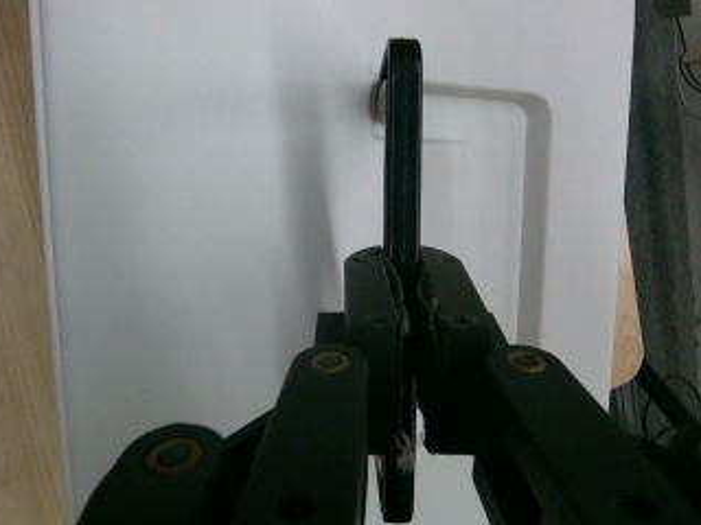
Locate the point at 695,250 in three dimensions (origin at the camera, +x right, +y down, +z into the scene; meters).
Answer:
(0.962, -0.034, 1.297)

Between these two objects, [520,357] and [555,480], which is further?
[520,357]

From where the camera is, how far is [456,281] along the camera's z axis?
0.092 meters

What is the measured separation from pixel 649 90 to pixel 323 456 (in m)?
1.453

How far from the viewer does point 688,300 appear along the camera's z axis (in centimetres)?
130.4

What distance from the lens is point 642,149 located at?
1201 mm

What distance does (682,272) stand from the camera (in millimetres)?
1285

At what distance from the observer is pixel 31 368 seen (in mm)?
261

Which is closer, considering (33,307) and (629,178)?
(33,307)

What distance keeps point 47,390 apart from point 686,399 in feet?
5.227

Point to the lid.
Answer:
(226, 165)

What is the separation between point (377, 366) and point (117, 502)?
41mm

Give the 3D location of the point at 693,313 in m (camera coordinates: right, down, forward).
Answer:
(0.970, 0.146, 1.316)

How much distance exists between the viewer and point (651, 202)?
4.016ft

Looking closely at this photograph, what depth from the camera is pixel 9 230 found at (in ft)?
0.833

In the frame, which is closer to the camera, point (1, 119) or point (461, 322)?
point (461, 322)

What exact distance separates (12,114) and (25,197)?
0.143 feet

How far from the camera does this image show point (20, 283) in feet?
0.843
